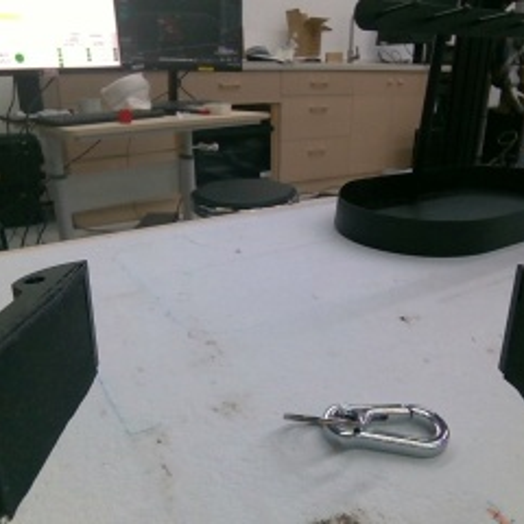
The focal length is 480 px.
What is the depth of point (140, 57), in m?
1.794
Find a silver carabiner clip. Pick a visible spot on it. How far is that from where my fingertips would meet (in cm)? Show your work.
Where the fingertips would meet: at (291, 293), depth ~ 11.4 cm
Silver carabiner clip: at (378, 426), depth ~ 19.5 cm
Ahead = object depth - fingertip depth = 19.5 - 11.4 = 8.1 cm
Right of the fingertips ~ 4.3 cm
Down from the fingertips ~ 6.1 cm
Total distance = sqrt(ahead**2 + right**2 + down**2) = sqrt(8.1**2 + 4.3**2 + 6.1**2) = 11.0 cm
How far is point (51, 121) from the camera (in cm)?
142.8
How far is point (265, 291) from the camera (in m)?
0.319
